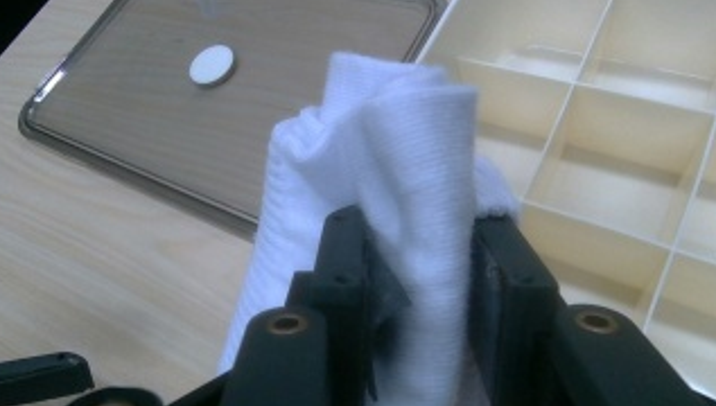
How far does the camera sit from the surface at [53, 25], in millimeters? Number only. 442
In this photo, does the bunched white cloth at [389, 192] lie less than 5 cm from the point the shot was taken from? no
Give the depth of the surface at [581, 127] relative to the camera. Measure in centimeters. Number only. 24.1
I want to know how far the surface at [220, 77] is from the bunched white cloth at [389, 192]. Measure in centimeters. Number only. 29.3
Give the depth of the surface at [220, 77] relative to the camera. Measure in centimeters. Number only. 35.0
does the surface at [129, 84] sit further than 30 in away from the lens no
